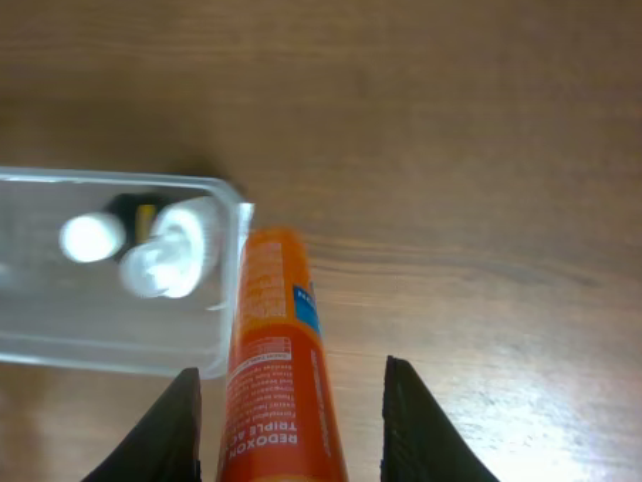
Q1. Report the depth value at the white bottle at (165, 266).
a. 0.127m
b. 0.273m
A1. b

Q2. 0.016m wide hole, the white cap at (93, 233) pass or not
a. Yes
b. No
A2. b

